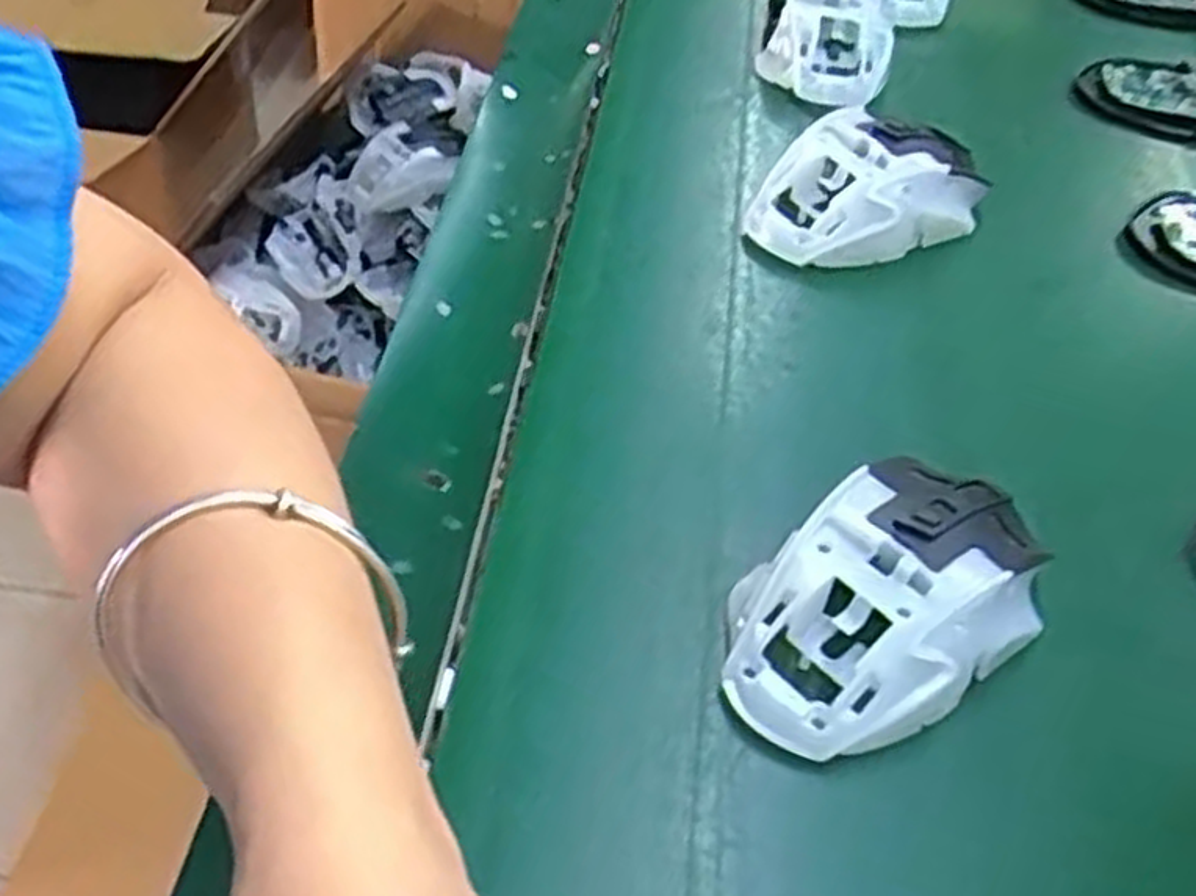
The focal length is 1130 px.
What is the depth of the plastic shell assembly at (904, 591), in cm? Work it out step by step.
Endpoints: (749, 728), (1010, 499)
Physical size ≈ 10.1 cm
Size in pixels = √((1010 − 749)² + (728 − 499)²) = 347 px
Depth = focal length × physical size ÷ size in pixels = 1130 × 10.1 ÷ 347 = 32.9 cm
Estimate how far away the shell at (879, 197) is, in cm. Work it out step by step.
Endpoints: (757, 191), (989, 190)
Physical size ≈ 9.9 cm
Size in pixels = √((989 − 757)² + (191 − 190)²) = 232 px
Depth = focal length × physical size ÷ size in pixels = 1130 × 9.9 ÷ 232 = 48.2 cm
